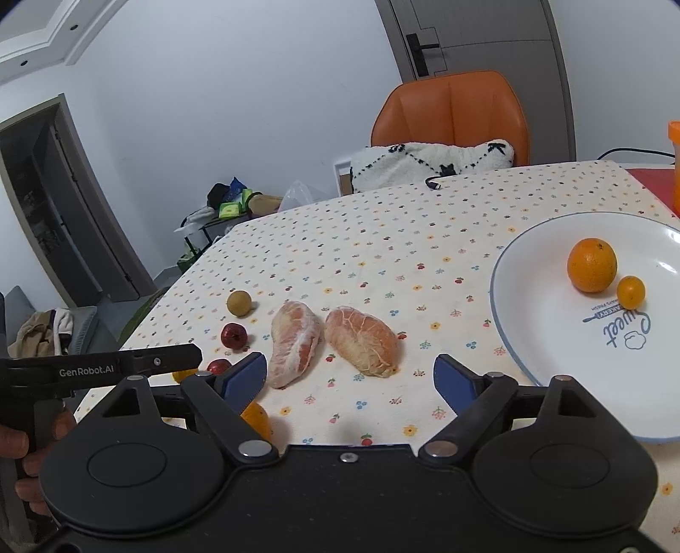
What's the distance from my viewpoint to the spot at (137, 368), in millimetres? Leave out the unit.
Answer:
150
Is the spot at (218, 69) farther from the camera than the spot at (544, 52), or is it the other way around?
Answer:
spot at (218, 69)
Looking from the camera, how much further away is the spot at (145, 219) than the spot at (428, 62), in millimetres? Leave out the unit.
Answer:
966
Checking: how far is the spot at (160, 514) from my camera right now, in millimetres? Leave out the unit.
Answer:
33
How far apart are the spot at (544, 52) and the spot at (145, 219) in real space, point to point, in millimetres? Leave out the unit.
Answer:
2974
Where along the depth axis is the spot at (422, 270), counting from the camera, in millimetres? Leave out the unit.
Answer:
288
What's the as-the-crow-flies distance from the spot at (137, 368) to the spot at (428, 62), in millimetres? Leave out the unit.
Answer:
1648
